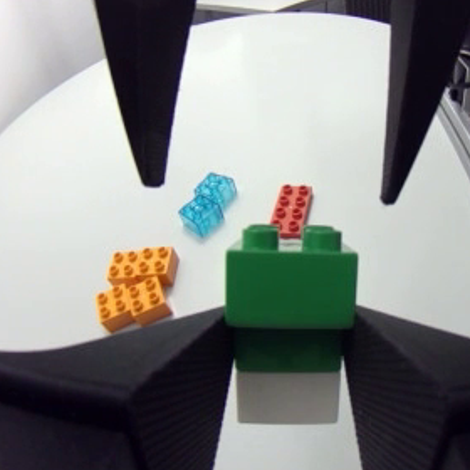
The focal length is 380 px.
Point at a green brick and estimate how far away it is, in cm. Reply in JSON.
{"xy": [291, 279], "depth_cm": 9.3}
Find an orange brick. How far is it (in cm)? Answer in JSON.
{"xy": [141, 264], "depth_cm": 32.5}
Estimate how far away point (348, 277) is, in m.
0.093
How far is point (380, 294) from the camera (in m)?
0.295
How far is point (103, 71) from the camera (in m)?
0.791
